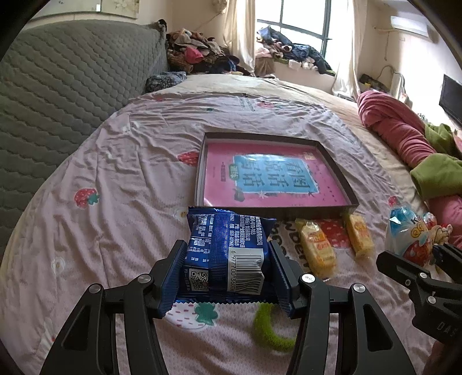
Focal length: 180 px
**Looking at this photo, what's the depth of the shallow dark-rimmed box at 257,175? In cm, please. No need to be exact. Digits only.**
35

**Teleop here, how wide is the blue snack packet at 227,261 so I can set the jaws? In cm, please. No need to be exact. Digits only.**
5

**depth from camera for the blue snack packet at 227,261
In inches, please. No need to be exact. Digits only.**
4

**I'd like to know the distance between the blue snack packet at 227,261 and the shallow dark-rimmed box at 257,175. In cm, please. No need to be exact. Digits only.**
27

